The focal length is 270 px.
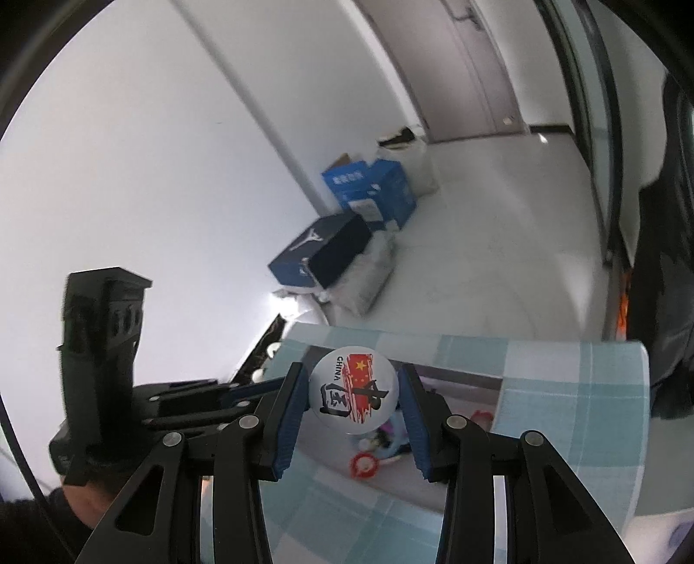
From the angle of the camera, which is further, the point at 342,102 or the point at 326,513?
the point at 342,102

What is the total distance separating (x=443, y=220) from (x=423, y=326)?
0.572 metres

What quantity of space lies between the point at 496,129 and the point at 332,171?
1.461 m

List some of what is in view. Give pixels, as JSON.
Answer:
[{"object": "pale blue ring", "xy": [390, 447]}]

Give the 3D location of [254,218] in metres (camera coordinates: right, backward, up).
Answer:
(-0.384, -0.957, 0.320)

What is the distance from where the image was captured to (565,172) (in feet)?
3.093

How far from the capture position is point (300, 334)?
0.367 meters

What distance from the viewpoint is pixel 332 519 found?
181 mm

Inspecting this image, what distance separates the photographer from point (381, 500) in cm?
18.0

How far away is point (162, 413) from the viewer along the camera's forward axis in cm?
12.6

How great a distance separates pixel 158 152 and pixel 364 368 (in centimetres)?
98.6

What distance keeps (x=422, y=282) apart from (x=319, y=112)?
3.362 feet

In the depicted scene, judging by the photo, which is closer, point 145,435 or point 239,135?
point 145,435

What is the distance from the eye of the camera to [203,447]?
65mm

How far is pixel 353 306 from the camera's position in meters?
0.905

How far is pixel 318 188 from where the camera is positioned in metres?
1.201

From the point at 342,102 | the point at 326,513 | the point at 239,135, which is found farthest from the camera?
the point at 342,102

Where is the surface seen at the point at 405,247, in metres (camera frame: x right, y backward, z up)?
(0.221, -1.110, 0.226)
